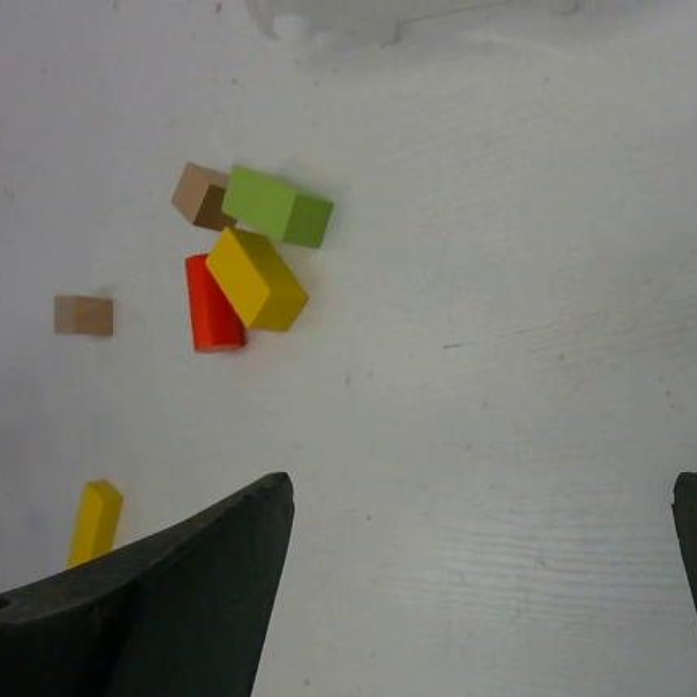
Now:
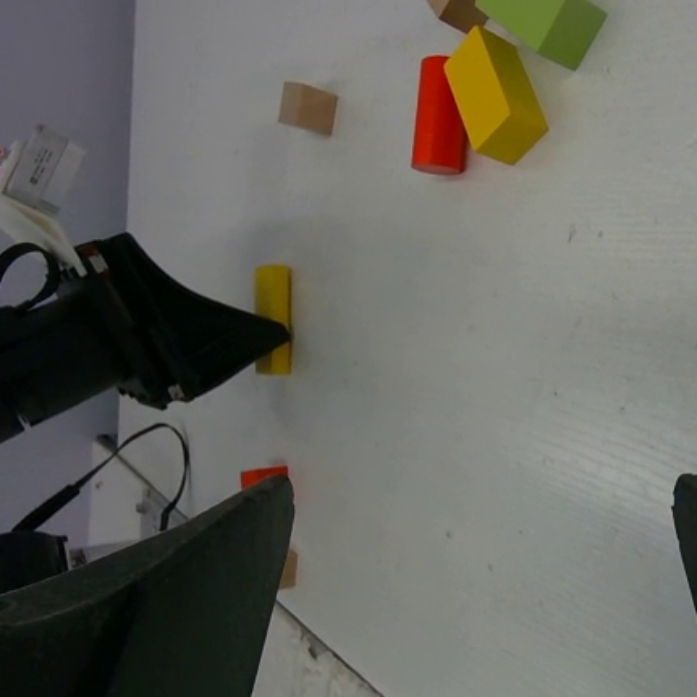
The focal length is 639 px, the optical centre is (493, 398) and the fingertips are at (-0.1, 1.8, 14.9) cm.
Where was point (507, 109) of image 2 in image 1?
[267, 289]
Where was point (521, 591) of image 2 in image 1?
out of view
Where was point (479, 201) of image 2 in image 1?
[264, 368]
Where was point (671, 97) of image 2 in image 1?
[397, 258]
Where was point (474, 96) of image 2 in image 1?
[237, 283]
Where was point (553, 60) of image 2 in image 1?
[298, 244]
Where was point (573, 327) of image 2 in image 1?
[368, 457]
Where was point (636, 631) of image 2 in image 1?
out of view
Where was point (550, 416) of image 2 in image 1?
[369, 539]
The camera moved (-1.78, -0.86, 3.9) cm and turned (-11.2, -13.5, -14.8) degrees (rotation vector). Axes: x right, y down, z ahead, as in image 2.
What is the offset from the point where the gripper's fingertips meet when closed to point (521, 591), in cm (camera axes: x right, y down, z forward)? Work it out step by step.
Match in image 1: out of view, so can't triangulate
Estimated depth ≈ 28.5 cm
Right of the camera = (x − centre x) × depth ÷ focal length = (521 − 493) × 28.5 ÷ 639 = 1.2 cm
Down from the camera = (y − centre y) × depth ÷ focal length = (591 − 398) × 28.5 ÷ 639 = 8.6 cm
From the fingertips = (right, down, depth) − fingertips = (1.2, 8.6, 28.5) − (-0.1, 1.8, 14.9) = (1.3, 6.8, 13.6) cm
If I closed now, would that point be between the fingertips? no
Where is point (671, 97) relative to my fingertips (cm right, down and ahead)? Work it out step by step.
Match in image 1: (397, 258)
Lens distortion: small
Corrected for the turn = (397, 258) rotated by (11.2, 13.5, 14.8) degrees = (604, 119)
Parallax in x = 604 − 671 = -67 px
Pixels from centre = 604 − 493 = 111 px
Depth = (focal length × move right − pixels from centre × move ahead) ÷ parallax = (639 × (-1.78) − 111 × 3.9) ÷ (-67) = (-1137.42 − 432.9) ÷ (-67) = -1570.32 ÷ (-67) = 23.4 cm
Right of the camera = (x − centre x) × depth ÷ focal length = (671 − 493) × 23.4 ÷ 639 = 6.5 cm
Down from the camera = (y − centre y) × depth ÷ focal length = (97 − 398) × 23.4 ÷ 639 = -11.0 cm
From the fingertips = (right, down, depth) − fingertips = (6.5, -11.0, 23.4) − (-0.1, 1.8, 14.9) = (6.6, -12.8, 8.5) cm
If I closed now, would that point be between the fingertips? no
